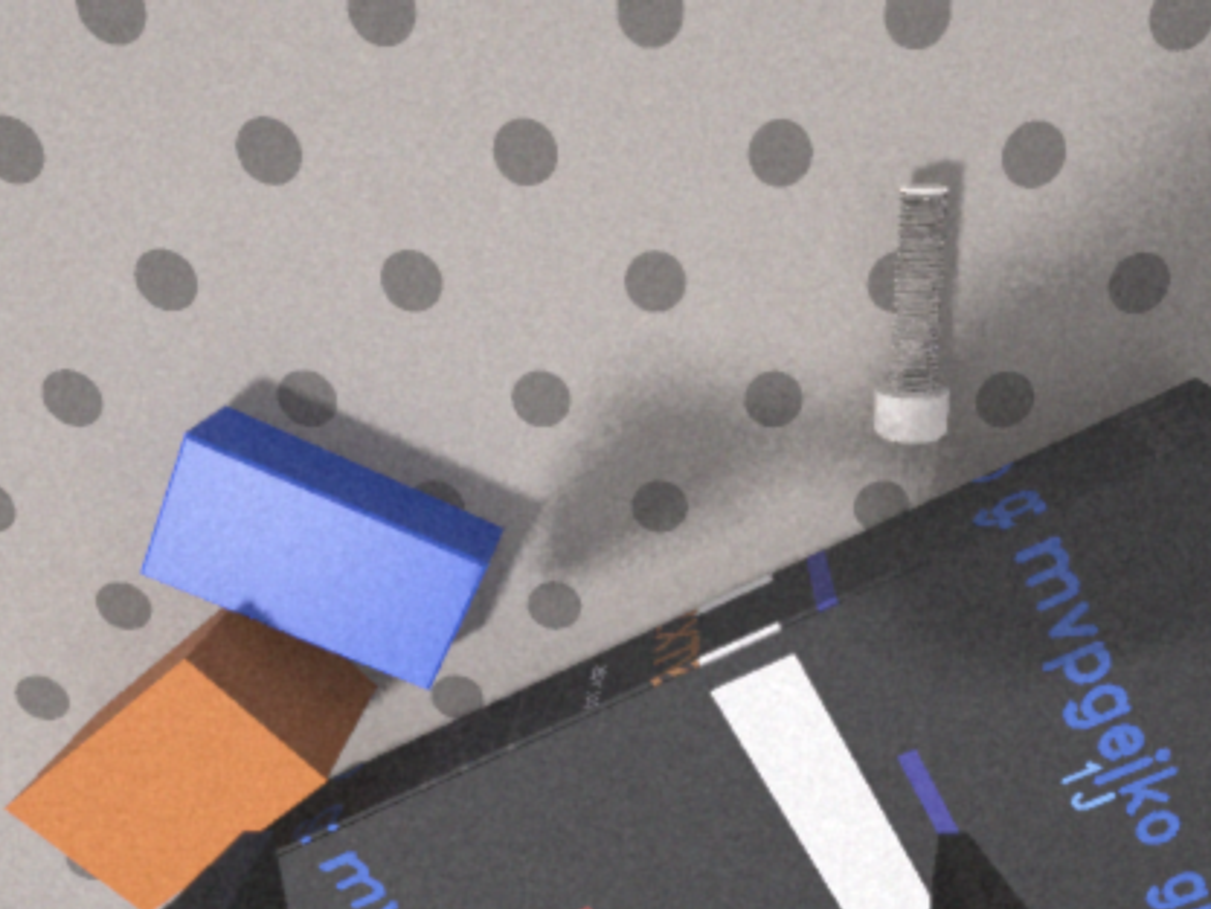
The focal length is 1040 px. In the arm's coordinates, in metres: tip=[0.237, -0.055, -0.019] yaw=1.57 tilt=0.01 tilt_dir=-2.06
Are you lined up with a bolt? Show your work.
Bolt: pixel (916, 323)
Going straight down, the gripper lands at: (631, 694)
Offset right in the picture ≈ 0.048 m
Offset up in the picture ≈ 0.065 m
Picture right, in the arm's axes = (cos(yaw), sin(yaw)) = (cos(1.57), sin(1.57)) = (0.001, 1.000)
Picture up, in the arm's axes = (-sin(yaw), cos(yaw)) = (-1.000, 0.001)
Move = offset right × picture right + offset up × picture up = 0.048 × (0.001, 1.000) + 0.065 × (-1.000, 0.001) = (-0.065, 0.048) m
New position = tip + move = (0.237, -0.055) + (-0.065, 0.048) = (0.172, -0.007) m
Length of the move = √((-0.065)² + 0.048²) = 0.081 m
Lined up (within 0.02 m)? 0.081 ≥ 0.02, so no
